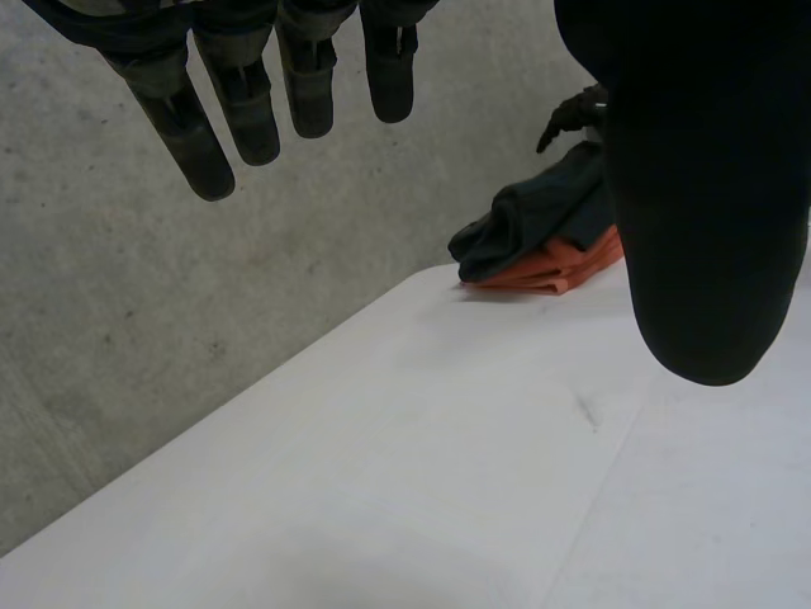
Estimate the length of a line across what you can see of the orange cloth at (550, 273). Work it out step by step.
Real span ≈ 5.9 cm
Edges: (538, 250), (561, 293)
Span in pixels = √((561 − 538)² + (293 − 250)²) = 49 px
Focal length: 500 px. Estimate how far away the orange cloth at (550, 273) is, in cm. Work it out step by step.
Distance from the camera = focal length × real span ÷ span in pixels = 500 × 5.9 ÷ 49 = 60.2 cm
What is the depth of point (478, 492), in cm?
33.0
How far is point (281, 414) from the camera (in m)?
0.573
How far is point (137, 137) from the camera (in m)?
0.632
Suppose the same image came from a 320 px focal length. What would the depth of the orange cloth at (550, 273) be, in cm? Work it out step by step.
Distance from the camera = focal length × real span ÷ span in pixels = 320 × 5.9 ÷ 49 = 38.5 cm
